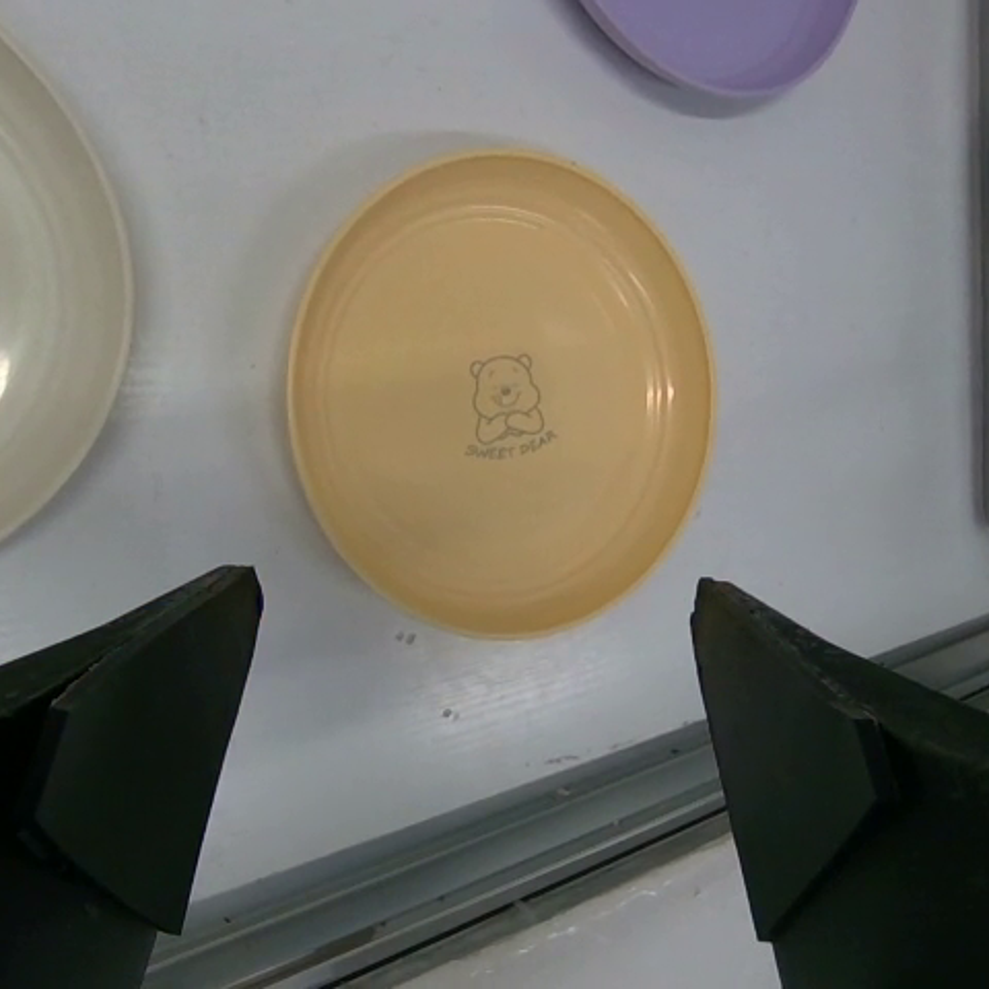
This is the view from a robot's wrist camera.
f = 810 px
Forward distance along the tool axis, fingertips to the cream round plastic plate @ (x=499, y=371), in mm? The approach-axis offset between the TCP and the cream round plastic plate @ (x=499, y=371) is 183 millimeters.
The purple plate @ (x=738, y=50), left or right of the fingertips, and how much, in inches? The left/right gap between the gripper fingers and the purple plate @ (x=738, y=50) measures 4.7 inches to the right.
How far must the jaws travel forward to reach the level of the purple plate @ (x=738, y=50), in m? The gripper's remaining advance to be level with the purple plate @ (x=738, y=50) is 0.342 meters.
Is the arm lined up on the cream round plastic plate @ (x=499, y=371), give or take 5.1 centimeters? No.
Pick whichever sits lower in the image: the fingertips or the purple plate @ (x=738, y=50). In the image, the fingertips appear lower than the purple plate @ (x=738, y=50).
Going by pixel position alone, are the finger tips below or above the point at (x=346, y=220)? In the picture, the finger tips are below the point at (x=346, y=220).
